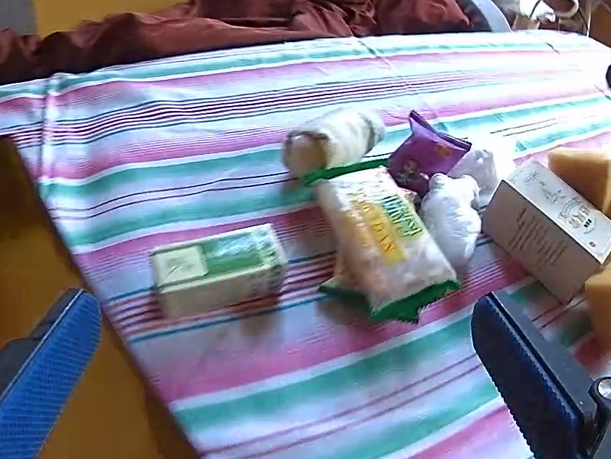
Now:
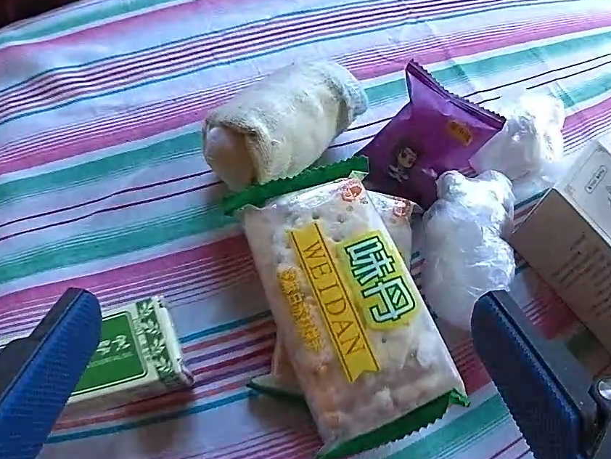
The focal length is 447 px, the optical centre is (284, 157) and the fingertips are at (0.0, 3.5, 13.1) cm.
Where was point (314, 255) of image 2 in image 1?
[362, 202]
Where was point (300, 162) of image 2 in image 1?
[349, 161]
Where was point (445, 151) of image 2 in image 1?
[434, 163]
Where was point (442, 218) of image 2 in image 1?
[434, 198]
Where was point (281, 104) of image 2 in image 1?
[338, 124]
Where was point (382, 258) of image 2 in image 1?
[401, 205]
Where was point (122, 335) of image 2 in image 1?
[246, 243]
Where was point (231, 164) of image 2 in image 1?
[308, 157]
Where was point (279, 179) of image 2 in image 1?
[338, 167]
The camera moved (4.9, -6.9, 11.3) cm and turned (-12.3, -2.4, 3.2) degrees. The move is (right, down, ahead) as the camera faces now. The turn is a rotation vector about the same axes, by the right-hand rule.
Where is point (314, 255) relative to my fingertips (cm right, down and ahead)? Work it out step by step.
Match in image 1: (362, 202)
Lens distortion: small
Without the rotation = (362, 202) rotated by (12.3, 2.4, -3.2) degrees = (381, 101)
Disparity in y = 101 − 255 = -154 px
Pixels from centre = 101 − 157 = -56 px
Depth = (focal length × move down − pixels from centre × move ahead) / disparity = (447 × (-6.9) − (-56) × 11.3) / (-154) = (-3084.3 − (-632.8)) / (-154) = -2451.5 / (-154) = 15.9 cm
Right of the camera = (x − centre x) × depth / focal length = (314 − 284) × 15.9 / 447 = 1.1 cm
Down from the camera = (y − centre y) × depth / focal length = (255 − 157) × 15.9 / 447 = 3.5 cm
Offset = (right, down, depth) − fingertips = (1.1, 3.5, 15.9) − (0.0, 3.5, 13.1) = (1.1, 0.0, 2.8) cm
Would the fingertips close on that exact spot? no
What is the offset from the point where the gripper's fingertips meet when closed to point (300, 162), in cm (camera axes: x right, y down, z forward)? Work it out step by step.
Match in image 1: (349, 161)
Lens distortion: small
Without the rotation = (349, 161) rotated by (12.3, 2.4, -3.2) degrees = (367, 59)
Disparity in y = 59 − 162 = -103 px
Pixels from centre = 59 − 157 = -98 px
Depth = (focal length × move down − pixels from centre × move ahead) / disparity = (447 × (-6.9) − (-98) × 11.3) / (-103) = (-3084.3 − (-1107.4)) / (-103) = -1976.9 / (-103) = 19.2 cm
Right of the camera = (x − centre x) × depth / focal length = (300 − 284) × 19.2 / 447 = 0.7 cm
Down from the camera = (y − centre y) × depth / focal length = (162 − 157) × 19.2 / 447 = 0.2 cm
Offset = (right, down, depth) − fingertips = (0.7, 0.2, 19.2) − (0.0, 3.5, 13.1) = (0.7, -3.3, 6.1) cm
Would the fingertips close on that exact spot? no
